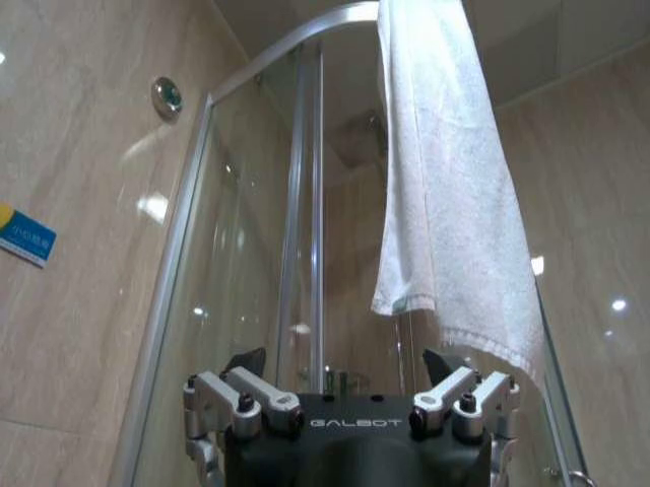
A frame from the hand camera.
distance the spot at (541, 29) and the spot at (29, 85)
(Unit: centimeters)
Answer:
165.1
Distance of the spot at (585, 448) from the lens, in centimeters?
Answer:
100.7
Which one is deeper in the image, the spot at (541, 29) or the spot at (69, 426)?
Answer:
spot at (541, 29)
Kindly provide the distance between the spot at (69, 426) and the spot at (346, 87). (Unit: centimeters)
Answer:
102.6
